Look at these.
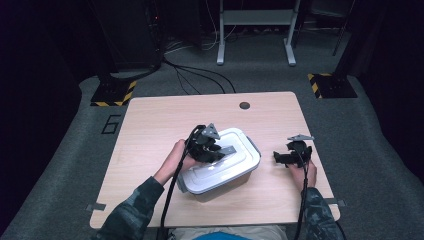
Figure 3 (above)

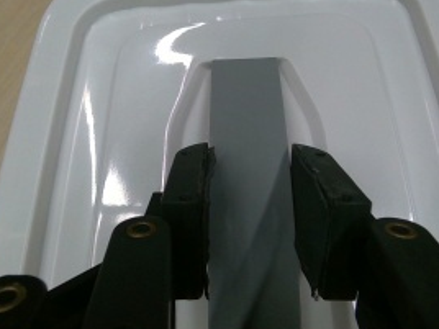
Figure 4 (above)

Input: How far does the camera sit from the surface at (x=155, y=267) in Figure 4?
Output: 0.061 m
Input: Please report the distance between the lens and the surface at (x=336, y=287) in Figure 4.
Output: 0.080 m
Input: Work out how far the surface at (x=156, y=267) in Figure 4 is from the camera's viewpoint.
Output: 0.061 m
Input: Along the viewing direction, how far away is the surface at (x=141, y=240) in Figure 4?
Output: 0.068 m
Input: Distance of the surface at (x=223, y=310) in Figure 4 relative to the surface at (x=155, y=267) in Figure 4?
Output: 0.034 m
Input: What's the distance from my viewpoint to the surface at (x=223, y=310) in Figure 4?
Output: 0.087 m
